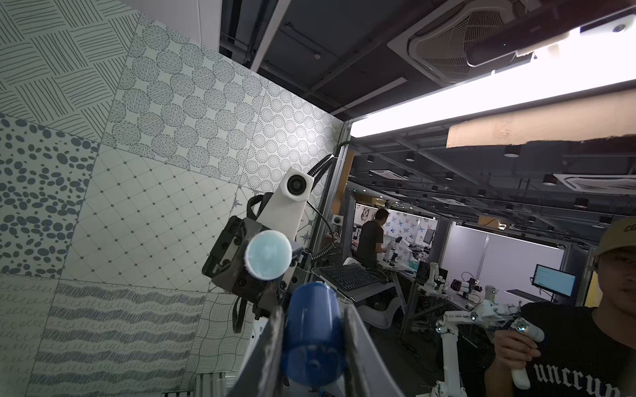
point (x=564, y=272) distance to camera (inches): 77.6
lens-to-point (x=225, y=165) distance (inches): 27.8
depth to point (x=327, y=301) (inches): 3.7
